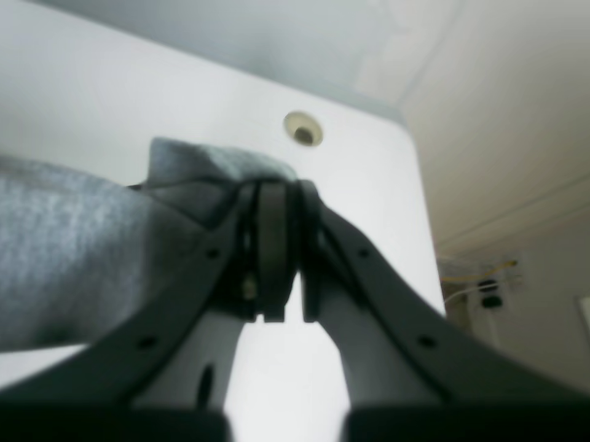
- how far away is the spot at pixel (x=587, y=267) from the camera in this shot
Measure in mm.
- It's roughly 1166 mm from the lens.
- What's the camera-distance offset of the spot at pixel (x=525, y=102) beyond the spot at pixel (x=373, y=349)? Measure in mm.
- 588 mm behind.
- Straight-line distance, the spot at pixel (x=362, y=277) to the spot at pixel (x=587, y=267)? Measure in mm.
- They're about 1482 mm apart.
